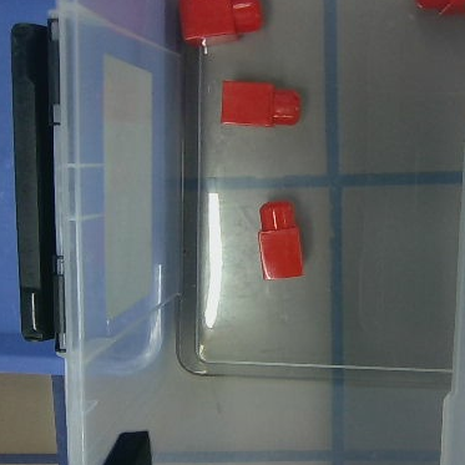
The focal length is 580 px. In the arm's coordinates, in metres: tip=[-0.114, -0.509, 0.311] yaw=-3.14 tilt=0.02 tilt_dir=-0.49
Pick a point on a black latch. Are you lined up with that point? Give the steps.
Black latch: pixel (35, 44)
Going straight down, the gripper lands at: (305, 273)
Error right in the image ≈ -0.145 m
Error up in the image ≈ 0.145 m
Image right, in the arm's axes = (cos(yaw), sin(yaw)) = (cos(-3.14), sin(-3.14)) = (-1.000, -0.002)
Image up, in the arm's axes = (-sin(yaw), cos(yaw)) = (0.002, -1.000)
Move = error right · image right + error up · image up = -0.145 · (-1.000, -0.002) + 0.145 · (0.002, -1.000) = (0.145, -0.145) m
Goal = tip + move = (-0.114, -0.509) + (0.145, -0.145) = (0.031, -0.654) m
Length of the move = √(0.145² + (-0.145)²) = 0.205 m
Lined up (within 0.02 m)? 0.205 ≥ 0.02, so no
